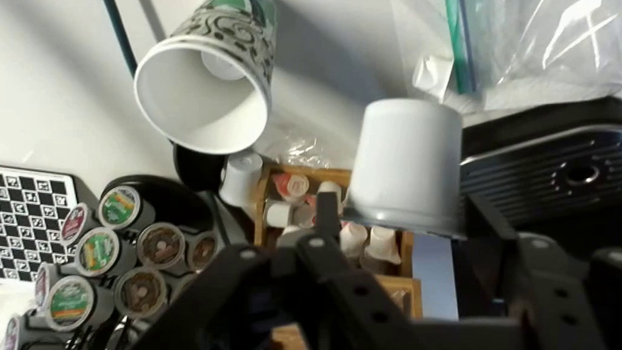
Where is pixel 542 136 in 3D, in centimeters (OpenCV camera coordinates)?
(19.9, -3.3, 37.9)

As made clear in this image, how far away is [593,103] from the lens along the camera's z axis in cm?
37.5

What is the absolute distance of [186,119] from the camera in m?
0.329

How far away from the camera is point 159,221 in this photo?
0.544 meters

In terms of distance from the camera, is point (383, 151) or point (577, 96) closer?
point (383, 151)

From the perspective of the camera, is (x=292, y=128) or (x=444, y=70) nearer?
(x=444, y=70)

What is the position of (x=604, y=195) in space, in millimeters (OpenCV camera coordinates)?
(277, 19, 416)

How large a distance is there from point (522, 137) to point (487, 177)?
1.91 inches

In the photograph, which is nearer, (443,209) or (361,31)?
(443,209)

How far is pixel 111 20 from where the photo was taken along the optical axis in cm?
37.8

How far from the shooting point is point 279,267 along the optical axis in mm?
121

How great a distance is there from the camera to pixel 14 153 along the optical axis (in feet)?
1.816

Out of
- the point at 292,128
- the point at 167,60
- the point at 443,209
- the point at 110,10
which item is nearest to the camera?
the point at 443,209

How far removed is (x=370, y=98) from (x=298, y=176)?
12.3cm

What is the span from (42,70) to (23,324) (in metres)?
0.249

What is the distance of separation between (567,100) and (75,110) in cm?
49.0

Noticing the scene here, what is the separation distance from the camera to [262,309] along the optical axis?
115 millimetres

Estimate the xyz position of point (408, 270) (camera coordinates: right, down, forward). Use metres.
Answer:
(0.106, 0.103, 0.478)

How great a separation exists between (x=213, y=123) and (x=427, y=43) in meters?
0.190

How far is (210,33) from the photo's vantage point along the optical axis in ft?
0.916

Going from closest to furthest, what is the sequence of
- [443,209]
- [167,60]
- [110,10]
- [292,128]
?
[443,209] → [167,60] → [110,10] → [292,128]

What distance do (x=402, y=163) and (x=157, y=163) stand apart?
0.433 m

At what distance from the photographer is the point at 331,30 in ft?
1.239
